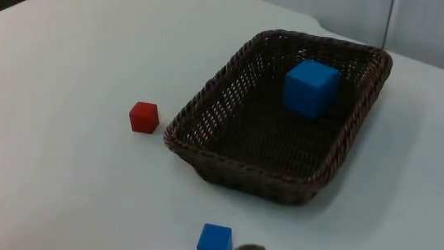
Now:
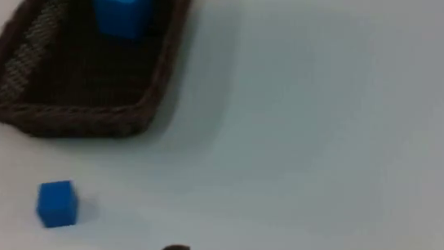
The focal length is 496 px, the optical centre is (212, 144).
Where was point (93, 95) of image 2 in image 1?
[264, 159]
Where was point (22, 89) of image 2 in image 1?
[207, 138]
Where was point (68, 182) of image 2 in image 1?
[230, 230]
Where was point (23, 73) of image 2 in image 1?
[211, 125]
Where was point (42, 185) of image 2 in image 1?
[207, 226]
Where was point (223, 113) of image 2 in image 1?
[383, 208]
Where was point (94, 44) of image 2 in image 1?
[274, 114]
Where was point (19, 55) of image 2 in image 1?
[212, 110]
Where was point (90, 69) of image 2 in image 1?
[266, 136]
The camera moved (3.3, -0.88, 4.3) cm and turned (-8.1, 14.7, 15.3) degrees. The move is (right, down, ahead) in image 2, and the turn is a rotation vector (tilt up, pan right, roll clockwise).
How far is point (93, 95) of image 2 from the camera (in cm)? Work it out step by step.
Same point in image 1: (264, 159)
Lens distortion: small
With the camera's turn undone = (264, 159) rotated by (8.1, -14.7, -15.3) degrees = (130, 92)
Shift in x = 130 − 93 = 37 px
Pixels from centre = 130 − 212 = -82 px
Depth = (focal length × move right − pixels from centre × move ahead) / shift = (496 × 3.3 − (-82) × 4.3) / 37 = (1636.8 − (-352.6)) / 37 = 1989.4 / 37 = 53.8 cm
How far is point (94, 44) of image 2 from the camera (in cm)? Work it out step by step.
Same point in image 1: (274, 114)
Lens distortion: small
With the camera's turn undone = (274, 114) rotated by (8.1, -14.7, -15.3) degrees = (127, 44)
Shift in x = 127 − 94 = 33 px
Pixels from centre = 127 − 212 = -85 px
Depth = (focal length × move right − pixels from centre × move ahead) / shift = (496 × 3.3 − (-85) × 4.3) / 33 = (1636.8 − (-365.5)) / 33 = 2002.3 / 33 = 60.7 cm
